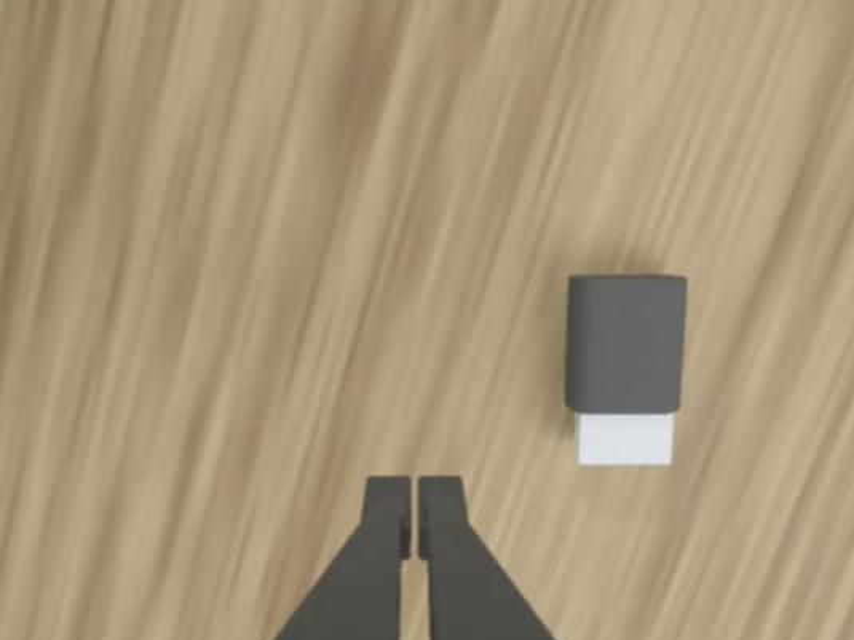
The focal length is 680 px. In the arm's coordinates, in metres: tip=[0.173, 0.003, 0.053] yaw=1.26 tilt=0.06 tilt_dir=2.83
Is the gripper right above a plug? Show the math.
Plug: pixel (624, 366)
Spot straight below the gripper: (414, 432)
Offset right in the picture ≈ 0.046 m
Offset up in the picture ≈ 0.019 m
Picture right, in the arm's axes = (cos(yaw), sin(yaw)) = (cos(1.26), sin(1.26)) = (0.306, 0.952)
Picture up, in the arm's axes = (-sin(yaw), cos(yaw)) = (-0.952, 0.306)
Move = offset right × picture right + offset up × picture up = 0.046 × (0.306, 0.952) + 0.019 × (-0.952, 0.306) = (-0.004, 0.050) m
New position = tip + move = (0.173, 0.003) + (-0.004, 0.050) = (0.169, 0.053) m
Length of the move = √((-0.004)² + 0.050²) = 0.050 m
Lined up (within 0.02 m)? 0.050 ≥ 0.02, so no
